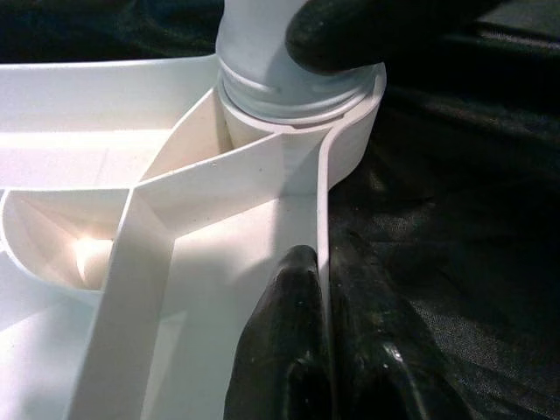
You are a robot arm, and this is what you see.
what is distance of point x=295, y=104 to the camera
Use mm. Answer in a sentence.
The camera depth at point x=295, y=104 is 113 mm.
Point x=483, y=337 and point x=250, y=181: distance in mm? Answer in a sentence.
The distance of point x=483, y=337 from point x=250, y=181 is about 90 mm.
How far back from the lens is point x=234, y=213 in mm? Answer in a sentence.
From where the picture was taken, point x=234, y=213 is about 147 mm away.
